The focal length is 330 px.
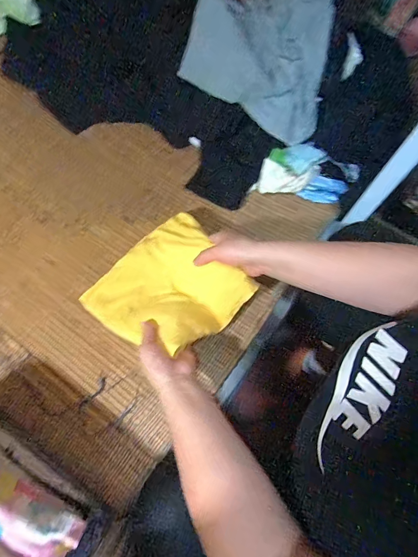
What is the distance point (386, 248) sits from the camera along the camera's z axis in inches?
14.71

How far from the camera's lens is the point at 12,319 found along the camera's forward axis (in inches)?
21.10

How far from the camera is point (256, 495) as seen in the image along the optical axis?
0.959 feet

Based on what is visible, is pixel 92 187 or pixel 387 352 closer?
pixel 387 352

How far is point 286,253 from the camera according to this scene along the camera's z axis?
16.49 inches

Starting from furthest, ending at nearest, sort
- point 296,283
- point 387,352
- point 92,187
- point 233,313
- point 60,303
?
point 92,187 > point 60,303 > point 233,313 > point 296,283 > point 387,352

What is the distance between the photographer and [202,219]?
1.999 ft

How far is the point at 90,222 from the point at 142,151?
0.179m

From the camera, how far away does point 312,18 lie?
48.8 cm

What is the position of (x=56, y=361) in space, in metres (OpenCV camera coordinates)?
(-0.238, 0.130, 0.514)

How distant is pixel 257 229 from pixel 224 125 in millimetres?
195

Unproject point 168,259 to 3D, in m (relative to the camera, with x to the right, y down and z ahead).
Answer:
(-0.066, -0.031, 0.535)

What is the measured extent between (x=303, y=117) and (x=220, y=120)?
0.146 m

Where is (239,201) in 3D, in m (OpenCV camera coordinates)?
(0.057, -0.143, 0.613)

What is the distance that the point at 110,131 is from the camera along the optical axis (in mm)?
673

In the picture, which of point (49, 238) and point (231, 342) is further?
point (49, 238)

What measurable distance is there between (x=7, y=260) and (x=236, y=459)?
1.606 feet

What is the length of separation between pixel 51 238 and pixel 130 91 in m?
0.334

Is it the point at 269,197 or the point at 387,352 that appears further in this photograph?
the point at 269,197

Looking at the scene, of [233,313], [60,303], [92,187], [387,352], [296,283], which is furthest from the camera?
[92,187]

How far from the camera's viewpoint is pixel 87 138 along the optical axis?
0.660 m

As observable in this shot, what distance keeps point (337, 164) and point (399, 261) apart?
27.7 cm

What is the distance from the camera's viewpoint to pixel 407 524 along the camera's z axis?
10.10 inches
